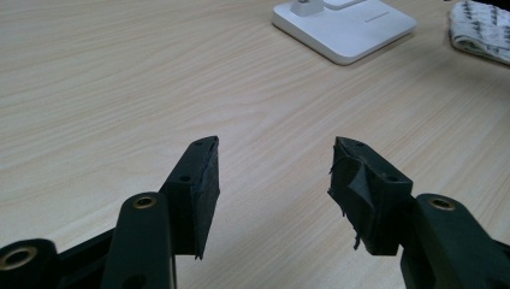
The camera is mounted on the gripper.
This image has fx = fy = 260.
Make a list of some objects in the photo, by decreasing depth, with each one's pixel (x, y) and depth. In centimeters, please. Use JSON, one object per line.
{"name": "black and white cloth", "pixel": [482, 29], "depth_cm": 35.1}
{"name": "white lamp base", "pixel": [343, 35], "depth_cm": 29.6}

